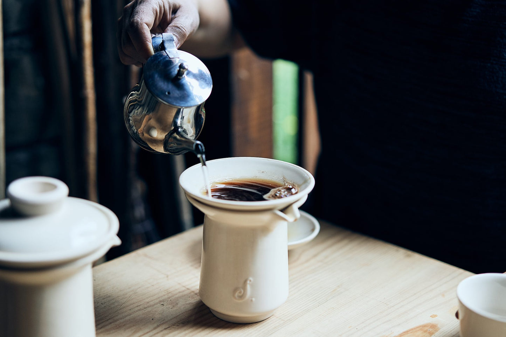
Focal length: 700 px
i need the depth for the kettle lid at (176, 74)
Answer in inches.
Maybe 24.2 in.

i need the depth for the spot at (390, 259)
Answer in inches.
Maybe 30.8 in.

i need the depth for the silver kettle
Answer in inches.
Maybe 23.9 in.

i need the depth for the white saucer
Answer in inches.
Maybe 32.2 in.

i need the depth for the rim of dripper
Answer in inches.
Maybe 27.0 in.

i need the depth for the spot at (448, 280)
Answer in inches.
Maybe 29.1 in.

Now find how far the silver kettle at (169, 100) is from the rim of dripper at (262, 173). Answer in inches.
They're about 5.1 in apart.

